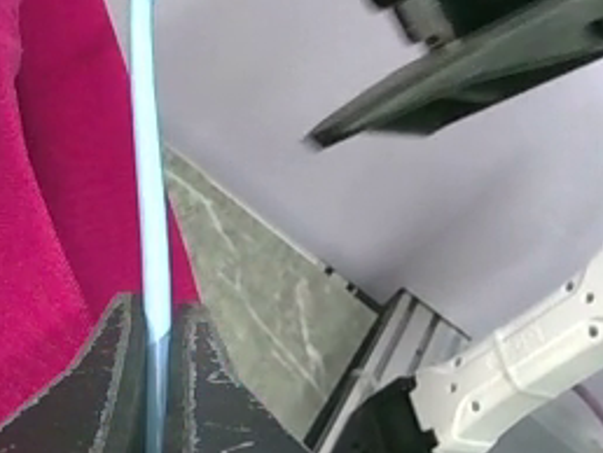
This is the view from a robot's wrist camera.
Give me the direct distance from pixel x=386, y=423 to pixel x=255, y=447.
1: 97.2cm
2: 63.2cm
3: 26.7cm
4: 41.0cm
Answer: 2
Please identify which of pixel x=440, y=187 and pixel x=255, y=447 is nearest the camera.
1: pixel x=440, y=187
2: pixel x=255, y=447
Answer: 2
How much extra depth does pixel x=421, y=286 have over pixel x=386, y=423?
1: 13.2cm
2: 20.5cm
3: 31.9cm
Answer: 3
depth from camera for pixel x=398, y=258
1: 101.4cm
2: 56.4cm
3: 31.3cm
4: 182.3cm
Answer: 1
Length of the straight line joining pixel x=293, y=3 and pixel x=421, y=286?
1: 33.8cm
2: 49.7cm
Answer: 1
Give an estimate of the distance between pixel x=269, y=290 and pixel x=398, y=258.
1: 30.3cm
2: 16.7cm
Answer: 2
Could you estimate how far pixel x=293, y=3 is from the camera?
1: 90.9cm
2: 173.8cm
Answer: 1
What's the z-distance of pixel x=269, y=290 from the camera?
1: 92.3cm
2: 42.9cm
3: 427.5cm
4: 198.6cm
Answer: 1
